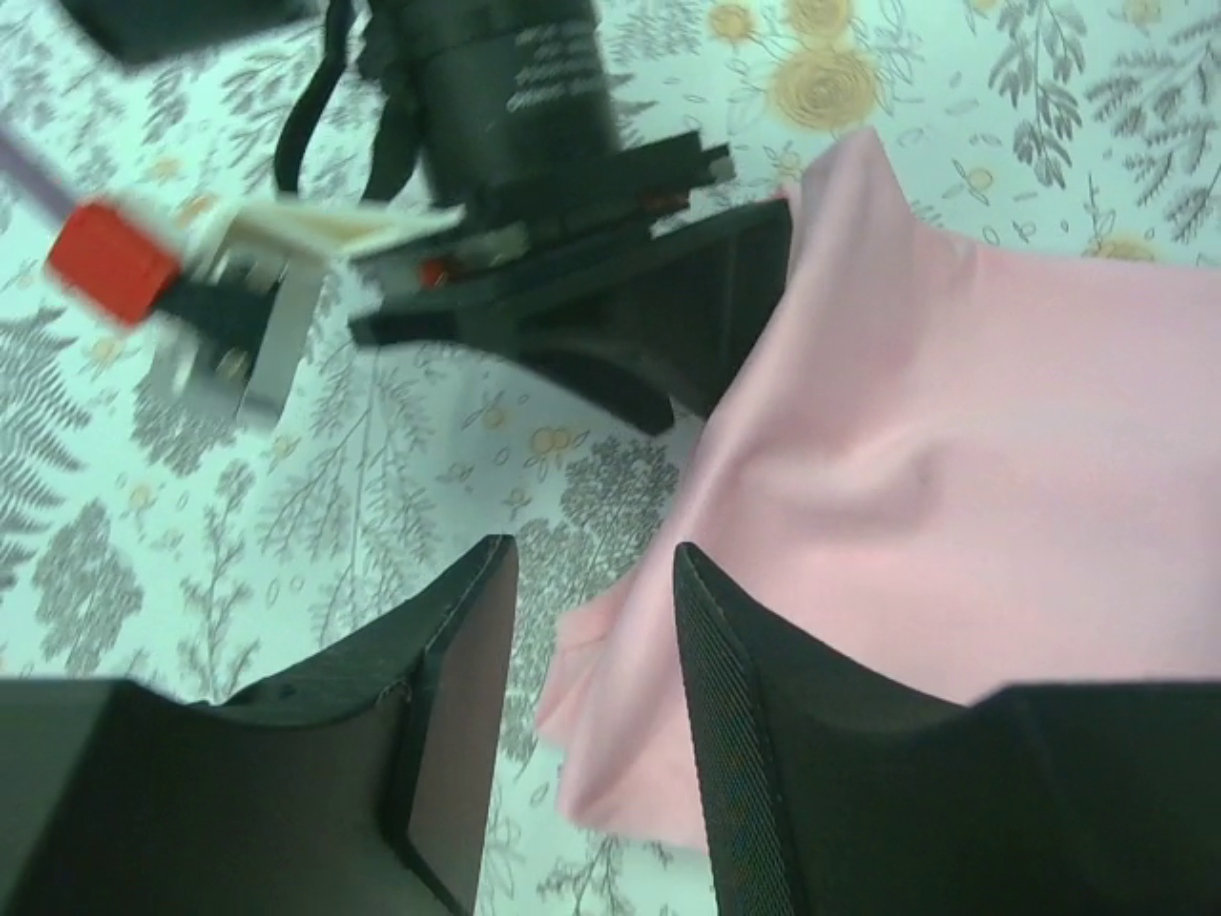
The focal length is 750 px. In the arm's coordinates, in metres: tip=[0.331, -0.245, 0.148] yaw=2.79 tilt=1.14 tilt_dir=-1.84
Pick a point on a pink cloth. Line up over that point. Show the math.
Pink cloth: at (956, 468)
Where the gripper would land: (641, 591)
Gap right in the picture ≈ 0.100 m
Gap up in the picture ≈ 0.040 m
Picture right, in the arm's axes = (cos(yaw), sin(yaw)) = (cos(2.79), sin(2.79)) = (-0.939, 0.344)
Picture up, in the arm's axes = (-sin(yaw), cos(yaw)) = (-0.344, -0.939)
Move = gap right × picture right + gap up × picture up = 0.100 × (-0.939, 0.344) + 0.040 × (-0.344, -0.939) = (-0.108, -0.003) m
New position = tip + move = (0.331, -0.245) + (-0.108, -0.003) = (0.223, -0.248) m
Length of the move = √((-0.108)² + (-0.003)²) = 0.108 m
Already lined up (within 0.02 m)? 0.108 ≥ 0.02, so no
